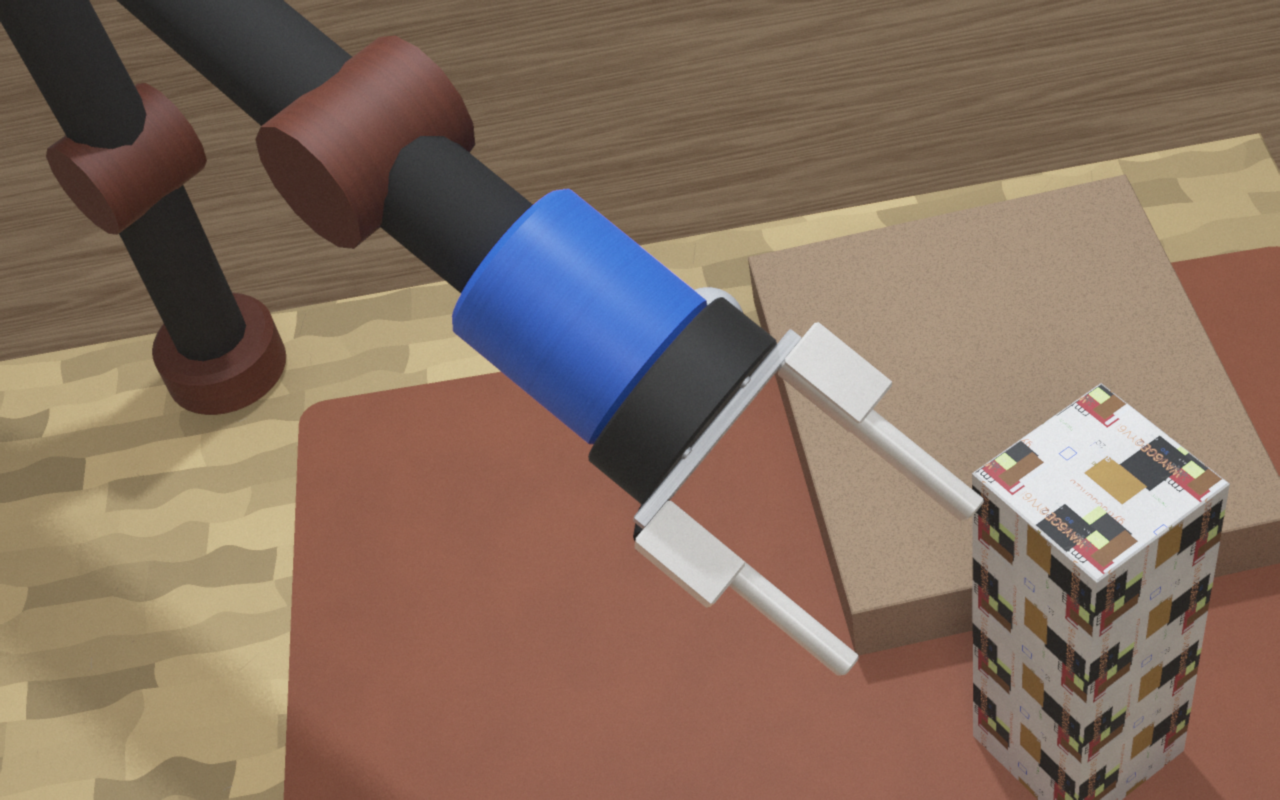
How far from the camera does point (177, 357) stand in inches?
42.52

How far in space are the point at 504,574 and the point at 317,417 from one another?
17.0 cm

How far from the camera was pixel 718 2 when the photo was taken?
2.26 meters

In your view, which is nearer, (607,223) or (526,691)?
(607,223)

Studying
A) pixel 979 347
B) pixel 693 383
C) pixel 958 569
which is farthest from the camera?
pixel 979 347

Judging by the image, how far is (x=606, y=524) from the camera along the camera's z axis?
1000mm

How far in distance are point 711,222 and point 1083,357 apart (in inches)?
41.82

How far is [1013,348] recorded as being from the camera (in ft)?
3.24

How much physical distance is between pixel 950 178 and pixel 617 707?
3.944 ft

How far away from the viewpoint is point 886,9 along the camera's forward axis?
86.74 inches

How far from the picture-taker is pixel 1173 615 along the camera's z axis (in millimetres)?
755

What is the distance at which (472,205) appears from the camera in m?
0.68

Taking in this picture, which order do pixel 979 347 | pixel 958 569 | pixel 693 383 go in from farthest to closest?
1. pixel 979 347
2. pixel 958 569
3. pixel 693 383

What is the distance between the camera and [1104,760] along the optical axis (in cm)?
80.9

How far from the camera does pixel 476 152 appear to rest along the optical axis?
2141 millimetres

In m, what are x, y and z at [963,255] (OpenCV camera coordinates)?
(0.182, -0.081, 1.036)

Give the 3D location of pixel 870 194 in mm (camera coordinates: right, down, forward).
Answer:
(252, -224, 2006)

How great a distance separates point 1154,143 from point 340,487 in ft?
4.08

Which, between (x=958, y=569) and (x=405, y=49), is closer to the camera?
(x=405, y=49)

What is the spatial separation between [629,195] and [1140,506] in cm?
139.4

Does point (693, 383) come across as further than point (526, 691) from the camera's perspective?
No

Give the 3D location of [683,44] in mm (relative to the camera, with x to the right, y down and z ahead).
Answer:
(52, -429, 2215)

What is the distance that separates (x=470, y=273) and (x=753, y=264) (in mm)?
398
